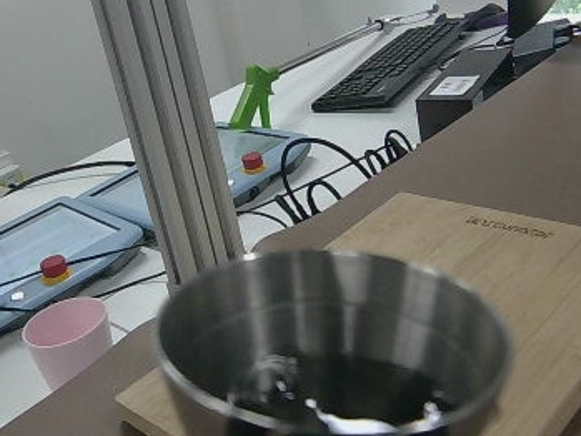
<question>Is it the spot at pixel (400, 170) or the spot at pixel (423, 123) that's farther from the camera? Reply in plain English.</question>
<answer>For the spot at pixel (400, 170) versus the spot at pixel (423, 123), the deeper object is the spot at pixel (423, 123).</answer>
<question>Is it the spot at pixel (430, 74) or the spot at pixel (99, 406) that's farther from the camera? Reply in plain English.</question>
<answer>For the spot at pixel (430, 74) versus the spot at pixel (99, 406), the deeper object is the spot at pixel (430, 74).</answer>
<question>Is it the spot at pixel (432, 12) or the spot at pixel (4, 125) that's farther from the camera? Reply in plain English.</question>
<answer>For the spot at pixel (432, 12) versus the spot at pixel (4, 125), the deeper object is the spot at pixel (4, 125).</answer>
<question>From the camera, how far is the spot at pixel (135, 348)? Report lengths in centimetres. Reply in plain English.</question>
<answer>The spot at pixel (135, 348) lies at roughly 58.0 cm from the camera.</answer>
